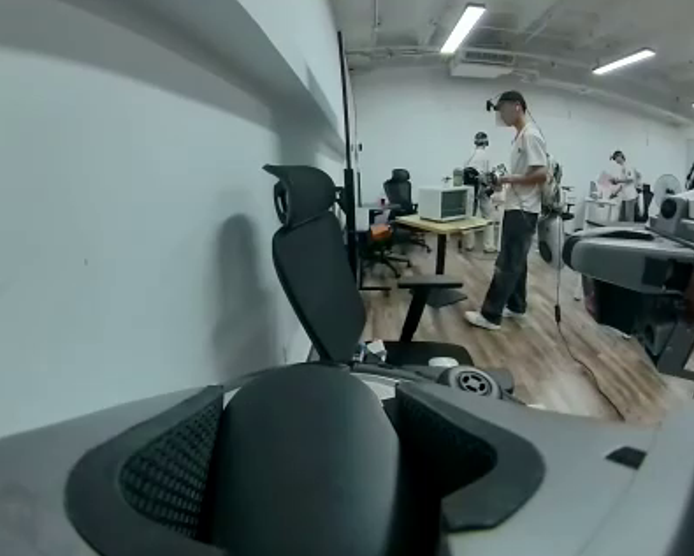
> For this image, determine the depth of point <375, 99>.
399 cm
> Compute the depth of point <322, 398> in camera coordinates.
9 cm
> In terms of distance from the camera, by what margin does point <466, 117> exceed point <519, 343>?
227 cm
